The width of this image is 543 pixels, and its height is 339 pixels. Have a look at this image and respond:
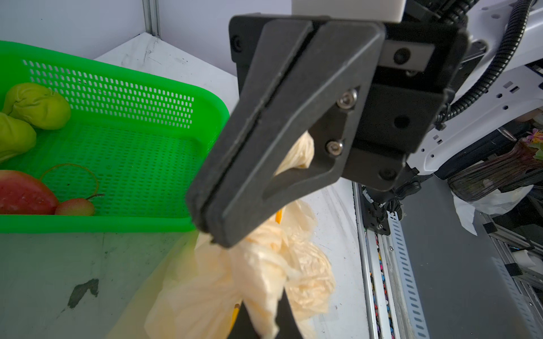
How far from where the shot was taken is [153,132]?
0.392 metres

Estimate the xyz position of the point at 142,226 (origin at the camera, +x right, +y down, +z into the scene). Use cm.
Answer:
(-14.1, 6.3, 21.5)

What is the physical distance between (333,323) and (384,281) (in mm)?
161

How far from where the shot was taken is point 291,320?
62 millimetres

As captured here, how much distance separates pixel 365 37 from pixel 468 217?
874 millimetres

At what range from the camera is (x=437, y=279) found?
451 mm

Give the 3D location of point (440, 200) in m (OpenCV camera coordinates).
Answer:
(0.581, 0.104, 0.636)

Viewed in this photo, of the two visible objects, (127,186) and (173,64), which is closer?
(127,186)

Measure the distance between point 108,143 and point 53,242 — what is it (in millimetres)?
164

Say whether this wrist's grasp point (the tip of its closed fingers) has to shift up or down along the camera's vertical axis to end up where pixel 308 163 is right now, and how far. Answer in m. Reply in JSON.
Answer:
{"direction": "up", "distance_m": 0.052}

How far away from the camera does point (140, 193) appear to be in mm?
320

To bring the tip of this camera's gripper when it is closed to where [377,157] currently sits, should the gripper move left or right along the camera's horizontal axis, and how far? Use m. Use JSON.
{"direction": "right", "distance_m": 0.055}

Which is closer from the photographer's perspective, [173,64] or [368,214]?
[368,214]

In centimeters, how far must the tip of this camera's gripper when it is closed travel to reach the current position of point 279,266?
3.1

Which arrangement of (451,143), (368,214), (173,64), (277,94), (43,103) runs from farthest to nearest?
1. (173,64)
2. (368,214)
3. (451,143)
4. (43,103)
5. (277,94)

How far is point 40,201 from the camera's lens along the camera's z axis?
244 millimetres

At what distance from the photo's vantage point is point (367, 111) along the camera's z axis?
0.299 feet

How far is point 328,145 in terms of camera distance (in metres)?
0.087

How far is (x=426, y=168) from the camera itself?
14.86 inches

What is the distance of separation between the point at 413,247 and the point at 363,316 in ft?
0.805

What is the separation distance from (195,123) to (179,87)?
73 mm

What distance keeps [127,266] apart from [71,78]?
0.300 metres

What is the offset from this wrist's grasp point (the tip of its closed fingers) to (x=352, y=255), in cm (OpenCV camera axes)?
(18.2, 12.5, 31.0)

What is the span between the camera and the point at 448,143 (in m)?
0.343

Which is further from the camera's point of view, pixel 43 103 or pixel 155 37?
pixel 155 37

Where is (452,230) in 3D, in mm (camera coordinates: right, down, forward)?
(557, 177, 570)

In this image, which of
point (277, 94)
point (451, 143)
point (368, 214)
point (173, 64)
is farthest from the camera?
point (173, 64)
